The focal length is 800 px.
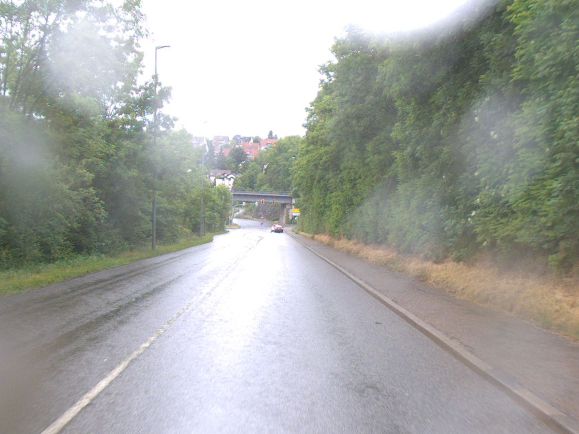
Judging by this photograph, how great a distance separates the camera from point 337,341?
1078cm

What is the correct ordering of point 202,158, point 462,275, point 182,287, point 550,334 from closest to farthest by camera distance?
point 550,334 < point 182,287 < point 462,275 < point 202,158

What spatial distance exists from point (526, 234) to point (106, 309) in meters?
8.28

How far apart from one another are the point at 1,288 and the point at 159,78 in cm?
2287

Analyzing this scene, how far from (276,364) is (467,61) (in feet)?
51.9

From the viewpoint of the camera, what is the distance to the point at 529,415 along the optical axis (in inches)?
256

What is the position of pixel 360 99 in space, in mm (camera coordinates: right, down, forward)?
(3303, -5229, 37125)

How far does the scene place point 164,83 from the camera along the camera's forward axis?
128ft

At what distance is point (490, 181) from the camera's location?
63.6 ft

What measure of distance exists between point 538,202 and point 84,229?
2132 centimetres

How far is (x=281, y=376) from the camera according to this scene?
27.0 ft

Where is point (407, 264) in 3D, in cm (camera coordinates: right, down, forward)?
(416, 160, 2816)

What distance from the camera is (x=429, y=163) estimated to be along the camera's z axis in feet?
90.9

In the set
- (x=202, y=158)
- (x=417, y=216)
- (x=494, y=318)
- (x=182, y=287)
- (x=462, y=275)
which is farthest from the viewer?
(x=202, y=158)

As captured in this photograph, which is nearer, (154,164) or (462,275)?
(462,275)

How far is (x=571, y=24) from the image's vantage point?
13297 mm

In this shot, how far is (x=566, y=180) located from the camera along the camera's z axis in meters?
14.2

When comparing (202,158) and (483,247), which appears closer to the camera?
(483,247)

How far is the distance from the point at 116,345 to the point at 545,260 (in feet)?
28.8

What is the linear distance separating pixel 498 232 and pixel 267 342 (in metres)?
9.01

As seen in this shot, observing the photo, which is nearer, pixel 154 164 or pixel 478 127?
pixel 478 127

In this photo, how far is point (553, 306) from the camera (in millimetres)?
13424

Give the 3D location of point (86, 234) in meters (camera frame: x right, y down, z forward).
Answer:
(-8.29, 0.67, 32.71)
